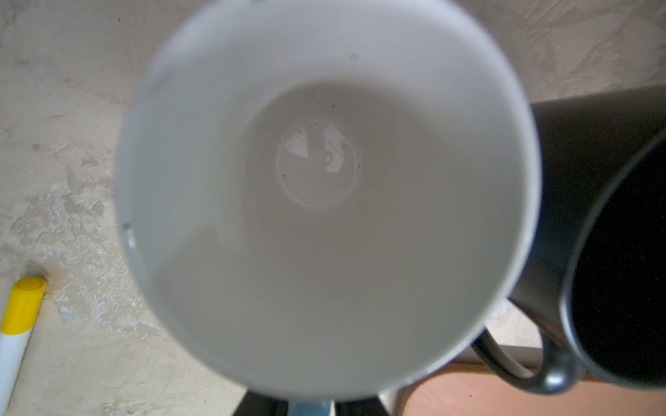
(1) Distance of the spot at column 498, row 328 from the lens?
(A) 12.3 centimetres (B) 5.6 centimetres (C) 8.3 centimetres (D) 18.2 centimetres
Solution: (D) 18.2 centimetres
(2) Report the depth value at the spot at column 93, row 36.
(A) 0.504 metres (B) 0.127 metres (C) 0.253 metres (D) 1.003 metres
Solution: (B) 0.127 metres
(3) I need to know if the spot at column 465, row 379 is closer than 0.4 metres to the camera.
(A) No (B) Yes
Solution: (B) Yes
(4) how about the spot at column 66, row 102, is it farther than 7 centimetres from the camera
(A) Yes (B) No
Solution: (A) Yes
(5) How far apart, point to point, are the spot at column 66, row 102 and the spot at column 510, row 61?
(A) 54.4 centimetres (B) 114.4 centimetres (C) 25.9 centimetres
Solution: (C) 25.9 centimetres
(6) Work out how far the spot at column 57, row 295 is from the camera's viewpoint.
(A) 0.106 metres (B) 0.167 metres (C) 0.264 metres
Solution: (B) 0.167 metres
